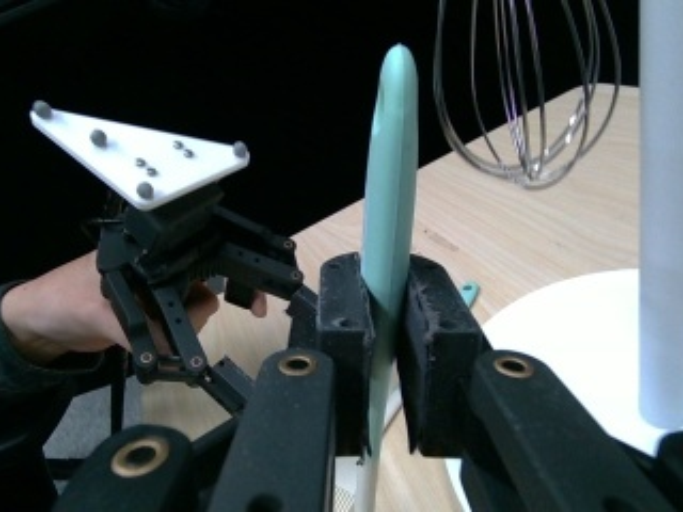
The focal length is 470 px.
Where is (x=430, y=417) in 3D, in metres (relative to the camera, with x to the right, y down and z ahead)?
(0.015, 0.027, 0.078)

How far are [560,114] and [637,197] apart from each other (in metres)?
0.20

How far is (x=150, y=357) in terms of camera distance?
206mm

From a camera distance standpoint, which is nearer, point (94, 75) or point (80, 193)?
point (94, 75)

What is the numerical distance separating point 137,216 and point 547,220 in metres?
0.31

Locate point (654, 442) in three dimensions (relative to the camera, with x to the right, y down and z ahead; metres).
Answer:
(0.141, 0.084, 0.210)

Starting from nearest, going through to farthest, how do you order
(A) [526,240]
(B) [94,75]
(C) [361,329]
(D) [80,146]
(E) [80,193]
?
(C) [361,329]
(D) [80,146]
(A) [526,240]
(B) [94,75]
(E) [80,193]

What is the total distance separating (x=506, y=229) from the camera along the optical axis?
0.39 metres

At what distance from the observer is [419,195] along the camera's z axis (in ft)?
1.59

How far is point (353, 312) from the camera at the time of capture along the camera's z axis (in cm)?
8.0

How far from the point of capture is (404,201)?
0.278 ft

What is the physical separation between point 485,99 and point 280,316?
3.309ft

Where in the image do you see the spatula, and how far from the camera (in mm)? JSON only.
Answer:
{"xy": [389, 173], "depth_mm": 83}

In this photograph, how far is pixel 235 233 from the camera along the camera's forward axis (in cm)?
26.5

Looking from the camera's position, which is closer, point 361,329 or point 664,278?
point 361,329

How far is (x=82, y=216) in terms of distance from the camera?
96.8 centimetres

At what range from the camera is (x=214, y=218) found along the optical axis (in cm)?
26.0

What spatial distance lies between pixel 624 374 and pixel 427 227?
0.22m
